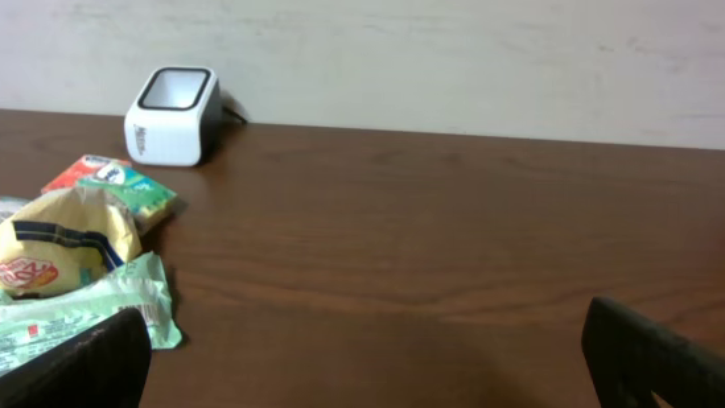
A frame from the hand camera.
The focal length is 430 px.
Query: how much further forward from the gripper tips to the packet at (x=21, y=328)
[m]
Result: Only counting the approach direction, the packet at (x=21, y=328) is forward of the fingertip plane by 0.125 meters.
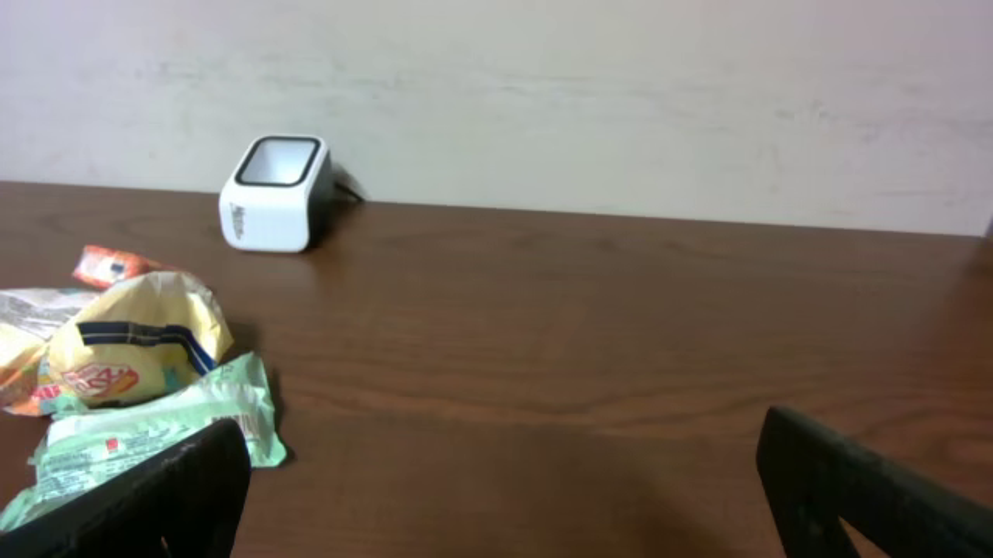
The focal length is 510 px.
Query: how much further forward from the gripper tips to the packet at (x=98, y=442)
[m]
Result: Only counting the approach direction, the packet at (x=98, y=442) is forward of the fingertip plane by 0.125 meters.
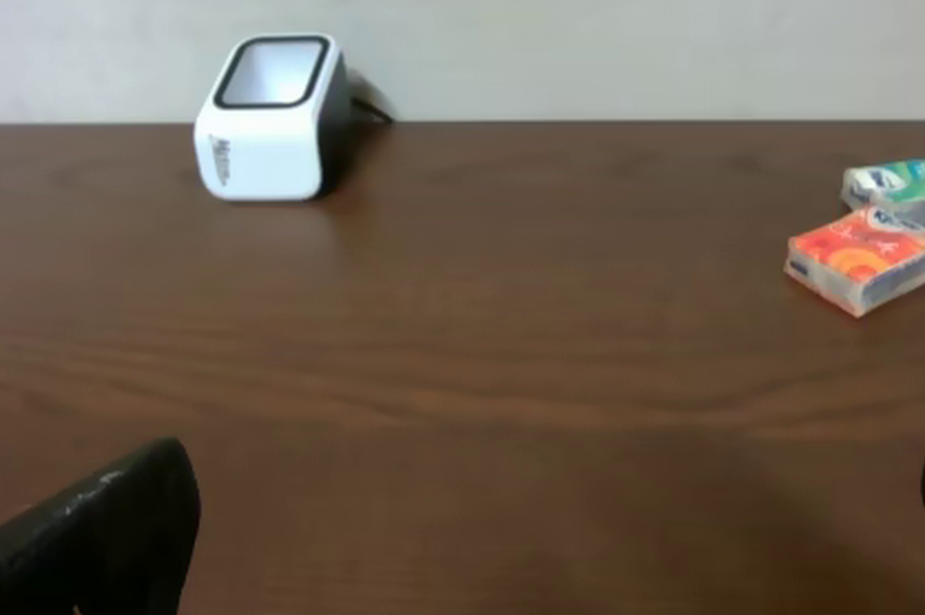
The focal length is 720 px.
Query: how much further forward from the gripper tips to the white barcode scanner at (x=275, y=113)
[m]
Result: Only counting the approach direction, the white barcode scanner at (x=275, y=113) is forward of the fingertip plane by 0.400 meters.
